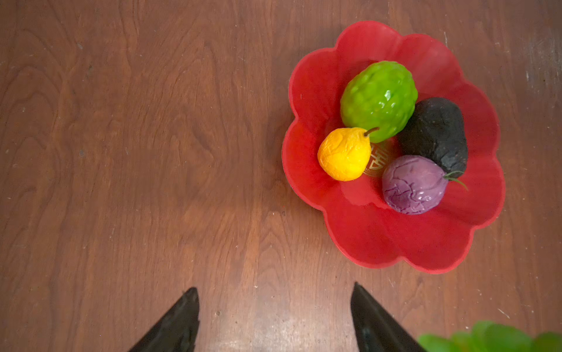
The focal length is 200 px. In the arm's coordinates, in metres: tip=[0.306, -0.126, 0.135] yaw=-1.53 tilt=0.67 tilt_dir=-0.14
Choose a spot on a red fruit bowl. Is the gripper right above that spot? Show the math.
Red fruit bowl: at (379, 236)
Spot straight below the gripper: (258, 253)
Gap right in the picture: about 0.126 m
Gap up in the picture: about 0.016 m
Picture right, in the arm's axes = (cos(yaw), sin(yaw)) = (cos(-1.53), sin(-1.53)) = (0.041, -0.999)
Picture up, in the arm's axes = (-sin(yaw), cos(yaw)) = (0.999, 0.041)
Move = gap right * picture right + gap up * picture up = 0.126 * (0.041, -0.999) + 0.016 * (0.999, 0.041) = (0.021, -0.125) m
Target = tip + move = (0.306, -0.126) + (0.021, -0.125) = (0.327, -0.251) m
Length of the move = sqrt(0.021^2 + (-0.125)^2) = 0.127 m
Lined up (within 0.02 m)? 0.127 >= 0.02, so no
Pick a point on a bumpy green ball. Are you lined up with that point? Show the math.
Bumpy green ball: at (379, 97)
Spot straight below the gripper: (258, 253)
Gap right in the picture: about 0.114 m
Gap up in the picture: about 0.143 m
Picture right, in the arm's axes = (cos(yaw), sin(yaw)) = (cos(-1.53), sin(-1.53)) = (0.041, -0.999)
Picture up, in the arm's axes = (-sin(yaw), cos(yaw)) = (0.999, 0.041)
Move = gap right * picture right + gap up * picture up = 0.114 * (0.041, -0.999) + 0.143 * (0.999, 0.041) = (0.148, -0.108) m
Target = tip + move = (0.306, -0.126) + (0.148, -0.108) = (0.454, -0.234) m
Length of the move = sqrt(0.148^2 + (-0.108)^2) = 0.183 m
Lined up (within 0.02 m)? 0.183 >= 0.02, so no
